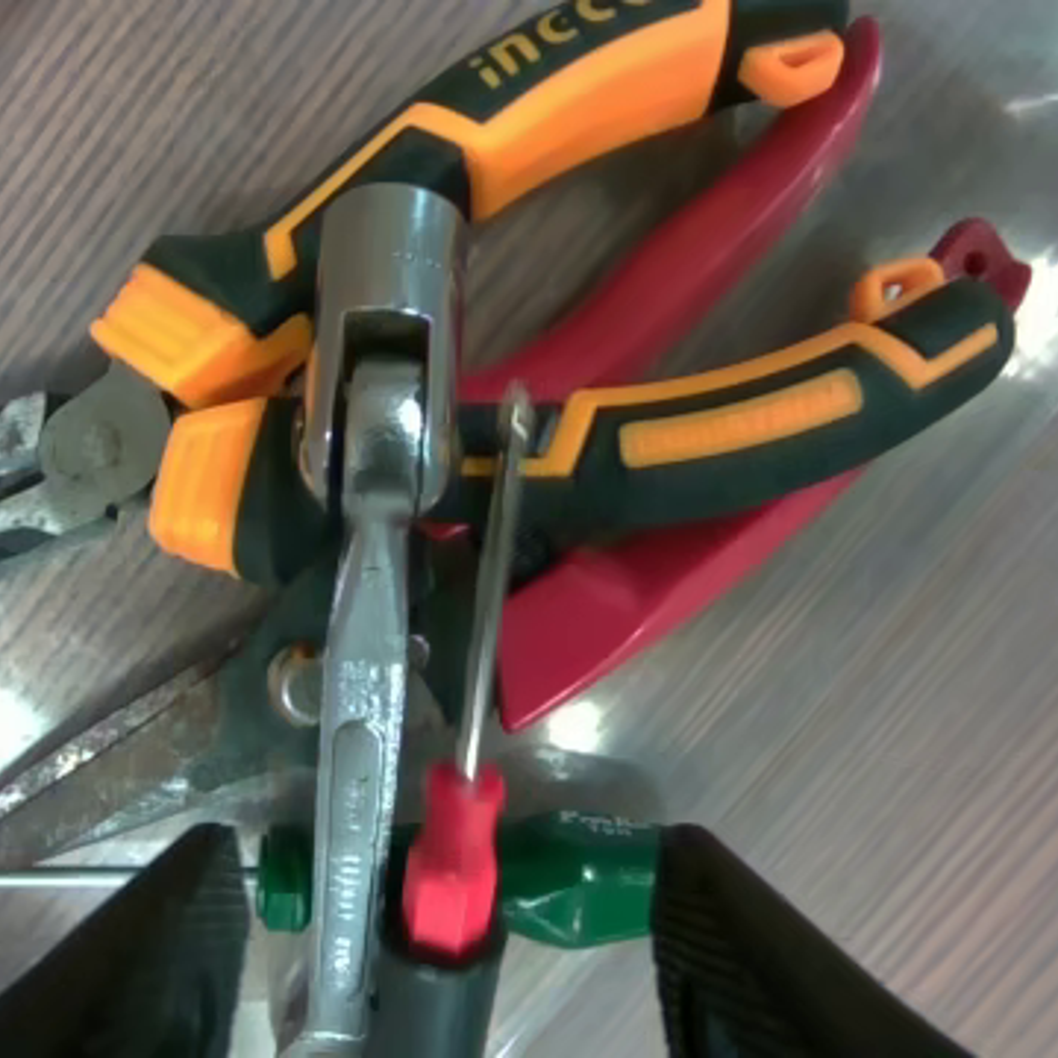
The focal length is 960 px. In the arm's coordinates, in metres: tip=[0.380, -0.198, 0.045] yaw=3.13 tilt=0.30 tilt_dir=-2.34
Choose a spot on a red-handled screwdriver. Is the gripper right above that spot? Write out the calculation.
Red-handled screwdriver: pixel (451, 871)
Spot straight below the gripper: (415, 771)
Error right in the image ≈ 0.005 m
Error up in the image ≈ -0.015 m
Image right, in the arm's axes = (cos(yaw), sin(yaw)) = (cos(3.13), sin(3.13)) = (-1.000, 0.012)
Image up, in the arm's axes = (-sin(yaw), cos(yaw)) = (-0.012, -1.000)
Move = error right × image right + error up × image up = 0.005 × (-1.000, 0.012) + (-0.015) × (-0.012, -1.000) = (-0.005, 0.015) m
Target = tip + move = (0.380, -0.198) + (-0.005, 0.015) = (0.375, -0.183) m
Length of the move = √((-0.005)² + 0.015²) = 0.016 m
Lined up (within 0.02 m)? 0.016 < 0.02, so yes
